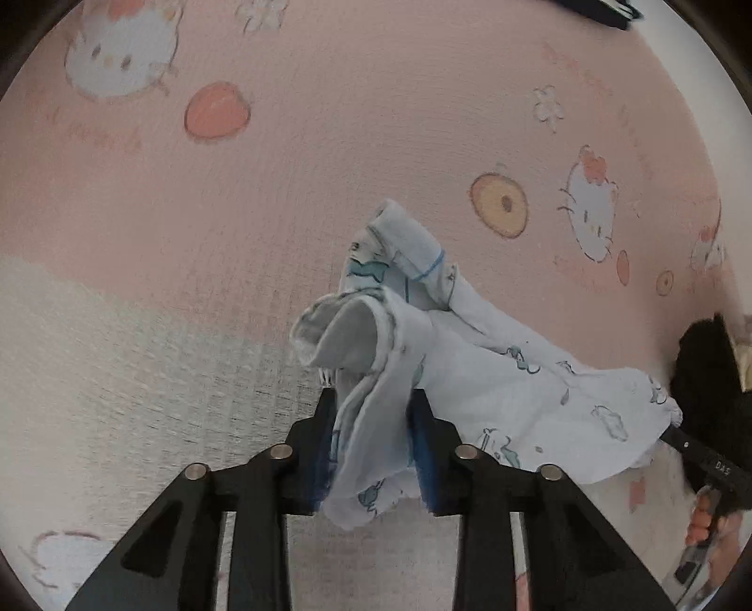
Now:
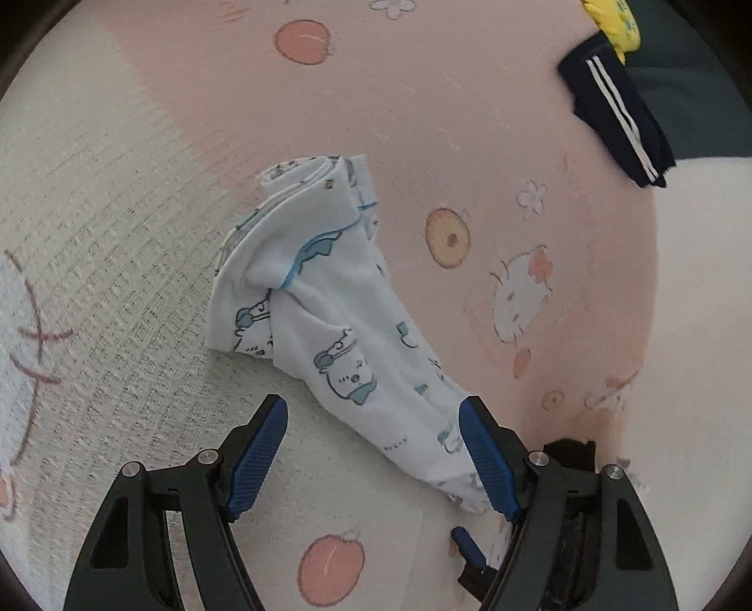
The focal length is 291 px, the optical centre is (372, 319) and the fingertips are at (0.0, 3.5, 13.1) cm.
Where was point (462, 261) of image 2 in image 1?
[527, 217]
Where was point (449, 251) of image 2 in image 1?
[510, 218]
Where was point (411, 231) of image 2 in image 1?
[467, 225]
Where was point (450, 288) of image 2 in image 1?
[532, 253]
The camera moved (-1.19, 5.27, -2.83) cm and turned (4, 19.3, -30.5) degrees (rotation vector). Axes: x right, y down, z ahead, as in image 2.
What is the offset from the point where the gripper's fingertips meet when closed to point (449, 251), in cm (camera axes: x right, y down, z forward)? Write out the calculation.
In image 1: (510, 218)
Lens distortion: large, but it has little effect on this depth
Without the rotation = (510, 218) rotated by (-4, -19.3, 30.5) degrees = (428, 299)
Disparity in y = 299 - 251 = 48 px
Pixels from centre = 299 - 319 = -20 px
Depth = (focal length * move down - pixels from centre * move ahead) / disparity = (291 * 5.27 - (-20) * (-2.83)) / 48 = (1533.57 - 56.6) / 48 = 1476.97 / 48 = 30.8 cm
Right of the camera ~ 8.5 cm
Down from the camera ~ -7.4 cm
Offset = (right, down, depth) - fingertips = (8.5, -7.4, 30.8) - (0.0, 3.5, 13.1) = (8.5, -10.9, 17.7) cm
Between the fingers? no
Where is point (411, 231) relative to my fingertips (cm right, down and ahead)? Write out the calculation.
In image 1: (467, 225)
Lens distortion: small
Without the rotation = (467, 225) rotated by (-4, -19.3, 30.5) degrees = (396, 283)
Disparity in y = 283 - 231 = 52 px
Pixels from centre = 283 - 319 = -36 px
Depth = (focal length * move down - pixels from centre * move ahead) / disparity = (291 * 5.27 - (-36) * (-2.83)) / 52 = (1533.57 - 101.88) / 52 = 1431.69 / 52 = 27.5 cm
Right of the camera ~ 3.8 cm
Down from the camera ~ -8.6 cm
Offset = (right, down, depth) - fingertips = (3.8, -8.6, 27.5) - (0.0, 3.5, 13.1) = (3.8, -12.1, 14.4) cm
Between the fingers? no
